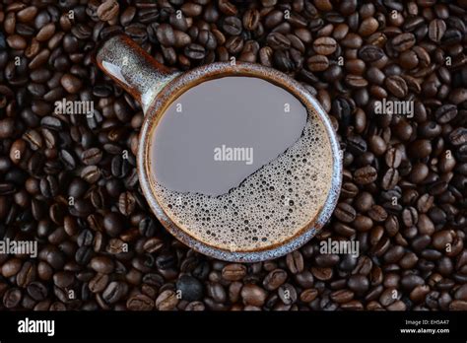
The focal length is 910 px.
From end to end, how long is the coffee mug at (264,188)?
~132 mm
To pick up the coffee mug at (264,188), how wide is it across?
~90 mm
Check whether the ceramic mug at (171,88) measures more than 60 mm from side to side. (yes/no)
yes
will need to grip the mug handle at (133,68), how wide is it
~19 mm
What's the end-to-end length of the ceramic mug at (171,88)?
~130 mm
